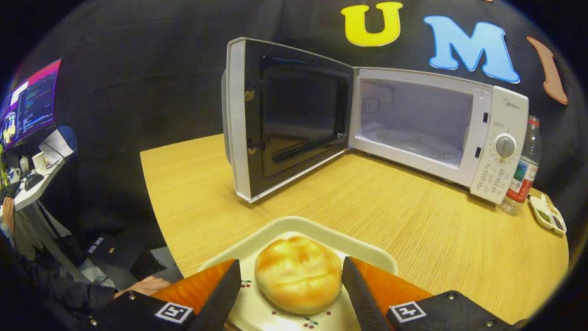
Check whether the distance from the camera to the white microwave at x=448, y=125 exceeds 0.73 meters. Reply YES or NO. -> NO.
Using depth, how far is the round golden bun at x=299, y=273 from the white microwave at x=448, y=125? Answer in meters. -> 0.435 meters.
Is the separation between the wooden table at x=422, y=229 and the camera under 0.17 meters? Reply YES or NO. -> NO.
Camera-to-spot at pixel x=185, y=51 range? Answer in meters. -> 0.695 meters.
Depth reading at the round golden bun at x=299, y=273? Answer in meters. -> 0.122 meters.
